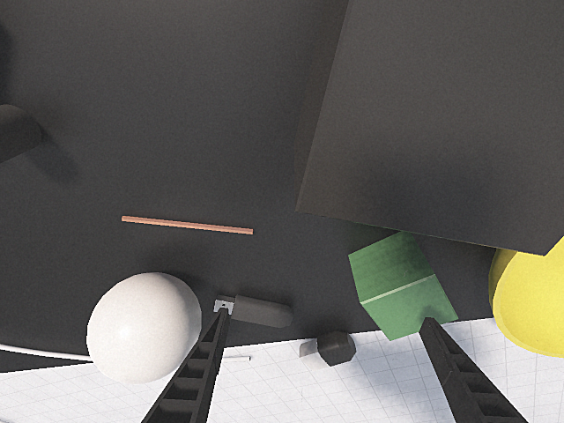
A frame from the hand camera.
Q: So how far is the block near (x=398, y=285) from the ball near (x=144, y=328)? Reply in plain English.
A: Around 11.9 cm, point to point.
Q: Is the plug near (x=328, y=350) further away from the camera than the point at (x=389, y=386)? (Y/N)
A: N.
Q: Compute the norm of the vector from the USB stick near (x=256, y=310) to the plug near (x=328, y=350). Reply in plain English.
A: I get 5.7 cm.
